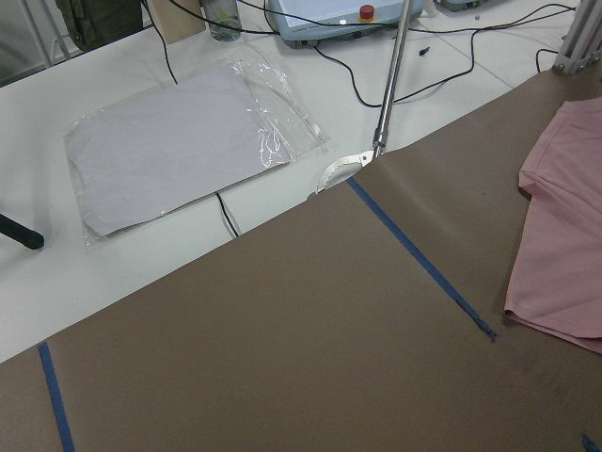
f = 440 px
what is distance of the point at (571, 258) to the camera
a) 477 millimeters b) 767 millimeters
a)

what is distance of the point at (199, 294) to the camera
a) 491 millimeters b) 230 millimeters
a)

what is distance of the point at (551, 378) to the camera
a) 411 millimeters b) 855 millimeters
a)

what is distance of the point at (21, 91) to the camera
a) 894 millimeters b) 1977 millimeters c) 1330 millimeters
a)

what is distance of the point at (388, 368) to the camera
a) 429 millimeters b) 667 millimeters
a)

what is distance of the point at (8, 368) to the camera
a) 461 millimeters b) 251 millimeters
a)

